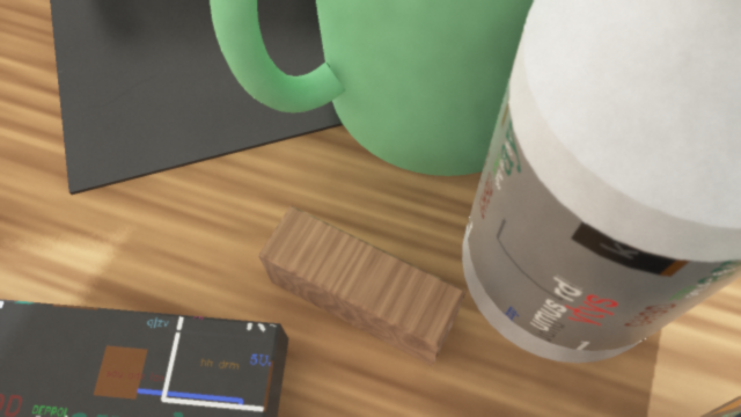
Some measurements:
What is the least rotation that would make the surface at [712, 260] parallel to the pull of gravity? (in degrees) about 1°
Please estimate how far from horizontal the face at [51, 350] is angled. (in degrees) about 0°
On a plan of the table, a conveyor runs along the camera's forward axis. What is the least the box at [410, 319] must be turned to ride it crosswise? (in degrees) about 28°
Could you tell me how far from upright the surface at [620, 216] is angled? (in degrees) about 0°
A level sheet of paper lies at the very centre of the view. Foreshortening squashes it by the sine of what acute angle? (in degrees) about 65°
